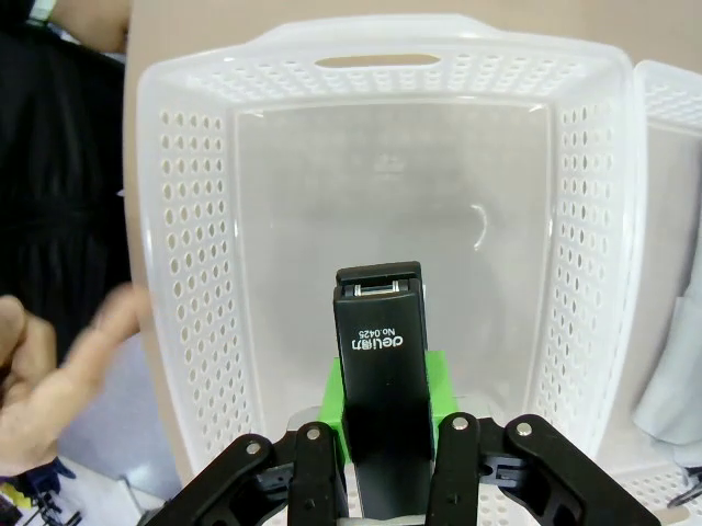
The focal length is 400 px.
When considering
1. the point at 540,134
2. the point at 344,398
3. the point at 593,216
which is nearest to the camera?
the point at 344,398

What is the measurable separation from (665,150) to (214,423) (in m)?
0.32

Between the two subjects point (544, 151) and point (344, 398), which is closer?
point (344, 398)

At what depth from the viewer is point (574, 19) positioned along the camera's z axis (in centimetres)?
17.5

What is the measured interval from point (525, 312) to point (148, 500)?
2310mm

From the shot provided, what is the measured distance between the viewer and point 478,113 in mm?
196

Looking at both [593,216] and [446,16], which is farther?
[593,216]

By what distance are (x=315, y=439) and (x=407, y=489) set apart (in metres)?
0.05

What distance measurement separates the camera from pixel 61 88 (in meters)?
0.24

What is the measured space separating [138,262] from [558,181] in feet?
0.91

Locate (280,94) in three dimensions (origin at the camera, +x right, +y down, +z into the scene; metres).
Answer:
(-0.038, -0.093, 0.197)

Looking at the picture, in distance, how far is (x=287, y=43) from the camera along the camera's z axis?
139 millimetres

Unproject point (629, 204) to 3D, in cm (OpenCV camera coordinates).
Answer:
(11.2, -2.6, 13.2)

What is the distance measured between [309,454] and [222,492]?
0.03 m

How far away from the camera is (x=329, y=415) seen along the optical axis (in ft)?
0.37

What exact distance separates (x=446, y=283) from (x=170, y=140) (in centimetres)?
16.6

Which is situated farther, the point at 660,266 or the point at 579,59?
the point at 660,266

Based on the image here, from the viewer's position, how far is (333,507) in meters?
0.08

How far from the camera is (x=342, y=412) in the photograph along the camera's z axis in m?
0.12

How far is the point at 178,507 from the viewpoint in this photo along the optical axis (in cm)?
7.6

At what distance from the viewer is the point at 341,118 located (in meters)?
0.21

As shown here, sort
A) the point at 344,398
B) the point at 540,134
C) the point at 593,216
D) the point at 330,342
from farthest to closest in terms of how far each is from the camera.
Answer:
the point at 330,342
the point at 540,134
the point at 593,216
the point at 344,398

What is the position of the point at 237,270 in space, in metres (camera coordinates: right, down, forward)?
(-0.069, 0.001, 0.234)
